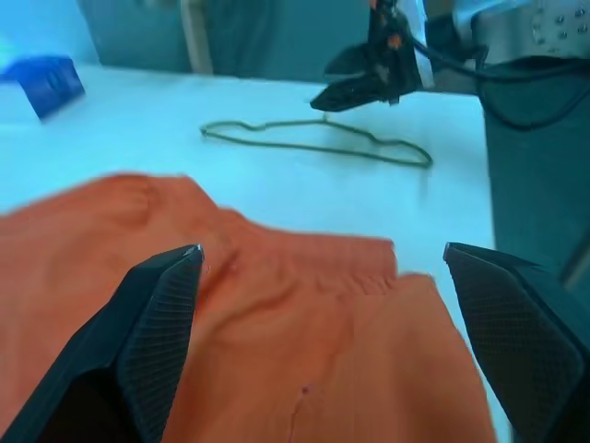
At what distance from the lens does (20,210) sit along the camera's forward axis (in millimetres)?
295

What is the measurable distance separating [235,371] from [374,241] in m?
0.136

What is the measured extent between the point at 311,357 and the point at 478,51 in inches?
11.06

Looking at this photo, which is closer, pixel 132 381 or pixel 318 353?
pixel 132 381

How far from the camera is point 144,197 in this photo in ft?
0.957

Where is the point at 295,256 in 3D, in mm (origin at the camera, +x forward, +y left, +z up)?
(250, 0, -23)

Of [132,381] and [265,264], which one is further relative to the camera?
[265,264]

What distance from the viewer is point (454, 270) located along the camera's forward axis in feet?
0.327

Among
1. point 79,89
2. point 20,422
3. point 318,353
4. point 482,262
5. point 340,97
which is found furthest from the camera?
point 79,89

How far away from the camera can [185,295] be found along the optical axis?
0.089 metres

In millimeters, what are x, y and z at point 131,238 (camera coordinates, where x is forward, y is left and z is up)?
(259, 117, -11)

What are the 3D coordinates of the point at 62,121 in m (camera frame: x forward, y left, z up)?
(0.484, 0.314, 0.137)

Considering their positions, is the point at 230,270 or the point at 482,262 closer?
the point at 482,262

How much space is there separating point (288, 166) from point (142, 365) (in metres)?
0.322

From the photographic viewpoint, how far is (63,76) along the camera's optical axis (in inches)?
20.75

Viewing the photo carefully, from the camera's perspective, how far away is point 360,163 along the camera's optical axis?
0.371 meters

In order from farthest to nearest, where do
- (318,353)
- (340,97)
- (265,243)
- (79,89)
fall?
(79,89), (340,97), (265,243), (318,353)

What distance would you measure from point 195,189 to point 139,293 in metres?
0.243

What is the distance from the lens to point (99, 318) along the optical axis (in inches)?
2.52

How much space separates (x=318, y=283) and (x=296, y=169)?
167 mm

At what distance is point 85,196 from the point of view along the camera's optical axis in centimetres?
29.8

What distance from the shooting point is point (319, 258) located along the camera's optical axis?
0.817 feet

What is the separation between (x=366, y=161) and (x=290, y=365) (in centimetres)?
24.7
